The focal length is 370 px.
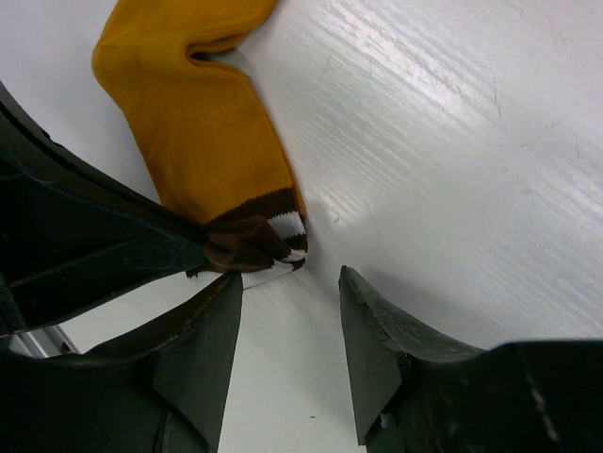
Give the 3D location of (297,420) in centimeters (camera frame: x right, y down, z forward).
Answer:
(-0.3, 9.9, 19.3)

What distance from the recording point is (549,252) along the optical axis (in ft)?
0.416

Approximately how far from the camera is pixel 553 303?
129mm

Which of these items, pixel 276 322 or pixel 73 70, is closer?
pixel 276 322

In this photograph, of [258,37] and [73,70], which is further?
[73,70]

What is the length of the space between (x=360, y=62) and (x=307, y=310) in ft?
0.363

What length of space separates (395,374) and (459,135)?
3.99 inches

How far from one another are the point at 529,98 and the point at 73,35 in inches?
9.71

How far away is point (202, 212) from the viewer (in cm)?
19.0

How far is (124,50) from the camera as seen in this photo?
0.580ft

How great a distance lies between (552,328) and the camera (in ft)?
0.427

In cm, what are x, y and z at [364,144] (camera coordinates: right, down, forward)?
(2.5, -3.4, 15.1)

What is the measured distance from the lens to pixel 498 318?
13.8 centimetres

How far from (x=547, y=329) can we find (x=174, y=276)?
18.3cm

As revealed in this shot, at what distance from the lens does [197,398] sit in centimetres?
8.9

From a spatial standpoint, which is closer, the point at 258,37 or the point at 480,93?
the point at 480,93

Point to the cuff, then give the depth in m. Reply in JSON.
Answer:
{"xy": [259, 236], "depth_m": 0.160}

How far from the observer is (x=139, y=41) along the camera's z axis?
173mm
